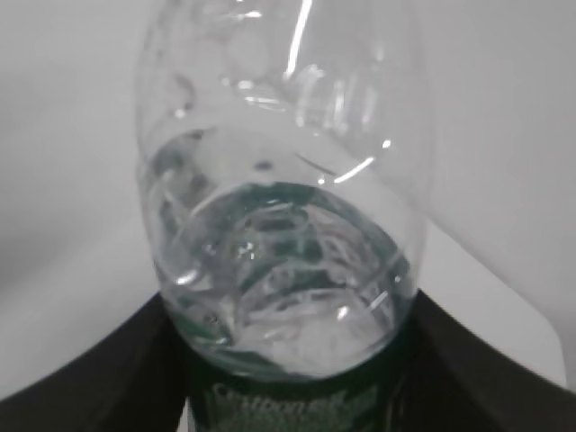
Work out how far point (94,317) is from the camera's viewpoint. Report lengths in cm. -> 24.8
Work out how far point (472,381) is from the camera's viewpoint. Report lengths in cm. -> 7.1
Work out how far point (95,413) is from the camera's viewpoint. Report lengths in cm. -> 6.4
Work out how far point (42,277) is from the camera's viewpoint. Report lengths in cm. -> 25.2
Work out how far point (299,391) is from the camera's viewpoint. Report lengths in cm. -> 7.8
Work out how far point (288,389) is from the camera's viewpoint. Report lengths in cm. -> 7.7
